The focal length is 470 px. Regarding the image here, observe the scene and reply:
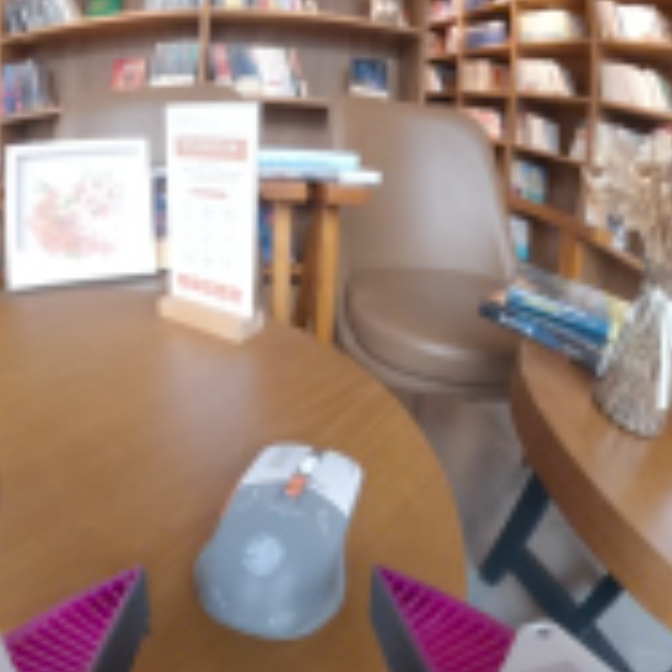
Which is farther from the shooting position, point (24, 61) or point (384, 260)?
point (24, 61)

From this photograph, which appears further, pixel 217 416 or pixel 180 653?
pixel 217 416

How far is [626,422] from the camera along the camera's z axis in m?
0.376

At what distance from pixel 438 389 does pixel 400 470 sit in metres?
0.441

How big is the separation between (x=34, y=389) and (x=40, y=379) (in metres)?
0.017

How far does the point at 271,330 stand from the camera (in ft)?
1.498

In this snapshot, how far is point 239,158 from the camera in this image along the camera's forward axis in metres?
0.375

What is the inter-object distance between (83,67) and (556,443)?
87.97 inches

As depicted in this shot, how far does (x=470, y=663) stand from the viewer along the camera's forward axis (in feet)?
0.285

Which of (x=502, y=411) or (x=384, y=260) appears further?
(x=502, y=411)

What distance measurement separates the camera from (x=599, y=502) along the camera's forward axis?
0.299 m

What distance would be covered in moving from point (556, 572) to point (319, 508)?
87.4 cm

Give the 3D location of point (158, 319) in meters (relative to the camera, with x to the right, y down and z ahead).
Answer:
(-0.177, -0.019, 0.453)

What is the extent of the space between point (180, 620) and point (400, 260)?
0.974 m

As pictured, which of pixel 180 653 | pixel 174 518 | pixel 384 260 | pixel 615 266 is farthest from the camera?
pixel 615 266

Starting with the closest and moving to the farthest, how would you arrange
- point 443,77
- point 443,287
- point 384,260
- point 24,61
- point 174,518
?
point 174,518
point 443,287
point 384,260
point 24,61
point 443,77

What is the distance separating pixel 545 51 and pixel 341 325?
2.515 metres

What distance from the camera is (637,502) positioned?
0.290 metres

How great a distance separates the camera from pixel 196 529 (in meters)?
0.229

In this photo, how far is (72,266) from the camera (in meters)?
0.764

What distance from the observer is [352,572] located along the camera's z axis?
0.720 feet

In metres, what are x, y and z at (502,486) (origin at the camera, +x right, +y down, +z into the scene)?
(0.454, 0.380, 1.150)

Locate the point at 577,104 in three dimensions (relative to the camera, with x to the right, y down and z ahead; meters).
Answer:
(1.350, -1.277, 2.046)
